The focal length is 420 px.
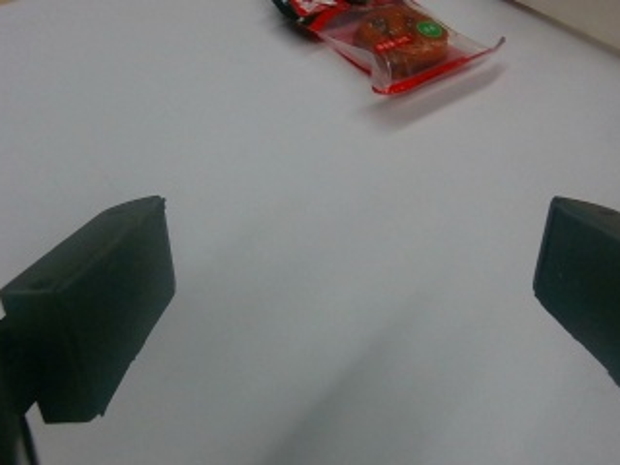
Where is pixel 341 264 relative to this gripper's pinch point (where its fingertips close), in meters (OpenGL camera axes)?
(0.006, -0.019, -0.086)

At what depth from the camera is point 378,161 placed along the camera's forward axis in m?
0.233

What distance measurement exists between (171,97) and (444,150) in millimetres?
164

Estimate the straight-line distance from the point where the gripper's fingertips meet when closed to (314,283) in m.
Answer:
0.085

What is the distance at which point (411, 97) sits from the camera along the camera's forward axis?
0.875ft

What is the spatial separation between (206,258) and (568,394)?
163mm

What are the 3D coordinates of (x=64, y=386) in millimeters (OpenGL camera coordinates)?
(-38, -24, -66)

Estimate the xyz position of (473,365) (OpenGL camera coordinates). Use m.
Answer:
(0.067, -0.055, -0.170)

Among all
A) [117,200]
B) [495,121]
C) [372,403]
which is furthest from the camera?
[495,121]

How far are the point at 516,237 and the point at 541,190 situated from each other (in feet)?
0.131

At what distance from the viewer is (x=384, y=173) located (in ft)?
0.748

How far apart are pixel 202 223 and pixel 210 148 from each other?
0.051m

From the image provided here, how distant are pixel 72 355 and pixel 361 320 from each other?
0.129 m

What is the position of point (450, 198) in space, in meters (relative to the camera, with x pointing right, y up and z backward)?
(0.075, 0.018, -0.220)

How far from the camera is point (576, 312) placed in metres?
0.079

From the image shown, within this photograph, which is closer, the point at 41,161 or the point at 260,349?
the point at 260,349

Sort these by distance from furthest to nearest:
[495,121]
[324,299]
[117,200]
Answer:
[495,121] → [117,200] → [324,299]

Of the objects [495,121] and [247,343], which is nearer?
[247,343]

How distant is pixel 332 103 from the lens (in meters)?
0.259

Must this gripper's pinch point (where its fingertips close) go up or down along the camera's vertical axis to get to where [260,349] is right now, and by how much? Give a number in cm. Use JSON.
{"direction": "down", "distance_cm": 5.1}

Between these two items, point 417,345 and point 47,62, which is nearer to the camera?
point 417,345

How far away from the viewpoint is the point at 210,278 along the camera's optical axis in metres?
0.186

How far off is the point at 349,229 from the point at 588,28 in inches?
10.64

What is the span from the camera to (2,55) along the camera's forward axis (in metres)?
0.266

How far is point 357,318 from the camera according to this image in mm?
179

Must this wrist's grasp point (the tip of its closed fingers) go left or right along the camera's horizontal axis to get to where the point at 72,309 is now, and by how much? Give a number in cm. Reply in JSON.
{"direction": "left", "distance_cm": 4.5}

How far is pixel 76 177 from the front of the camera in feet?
0.704
